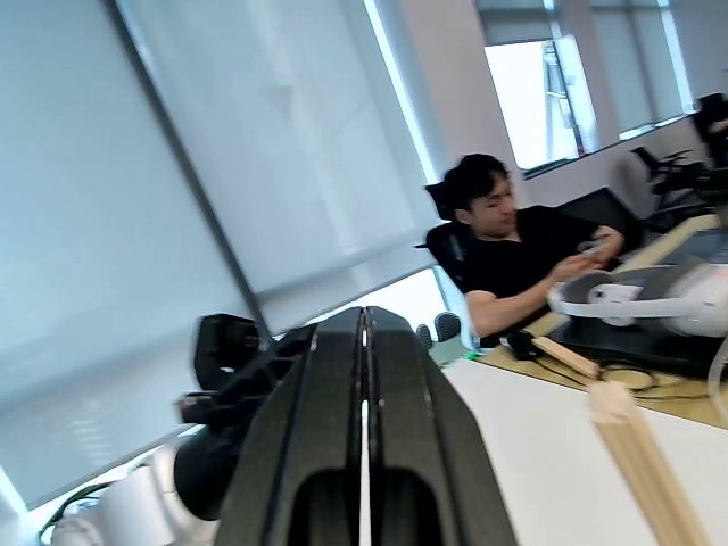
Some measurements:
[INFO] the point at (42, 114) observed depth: 44.3 inches.
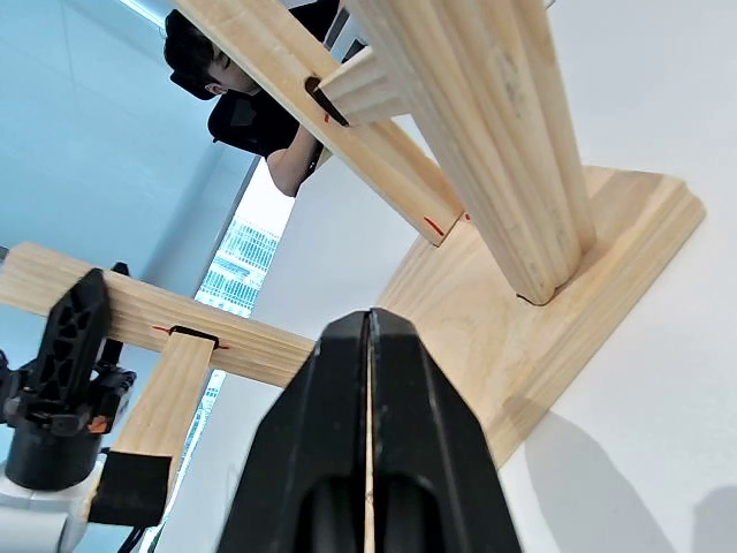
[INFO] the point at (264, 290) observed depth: 25.9 inches.
